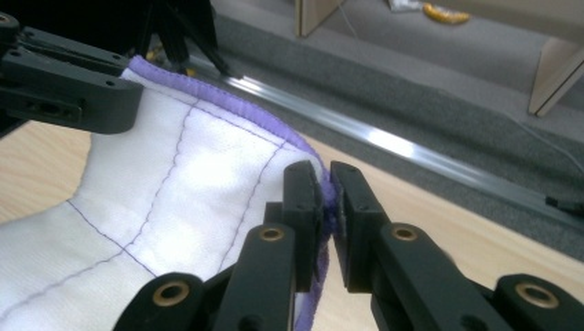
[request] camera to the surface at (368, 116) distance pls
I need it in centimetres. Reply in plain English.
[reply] The estimated depth of the surface at (368, 116) from the camera is 128.1 centimetres.
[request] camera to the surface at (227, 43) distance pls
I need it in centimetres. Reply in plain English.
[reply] The estimated depth of the surface at (227, 43) from the camera is 160.0 centimetres.
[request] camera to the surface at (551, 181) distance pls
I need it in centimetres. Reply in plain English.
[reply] The estimated depth of the surface at (551, 181) from the camera is 108.3 centimetres.
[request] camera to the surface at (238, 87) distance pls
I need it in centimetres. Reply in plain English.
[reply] The estimated depth of the surface at (238, 87) from the camera is 138.8 centimetres.
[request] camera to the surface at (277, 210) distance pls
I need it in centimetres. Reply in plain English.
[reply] The estimated depth of the surface at (277, 210) from the camera is 8.4 centimetres.
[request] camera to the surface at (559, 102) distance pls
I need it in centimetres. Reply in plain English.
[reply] The estimated depth of the surface at (559, 102) from the camera is 131.3 centimetres.
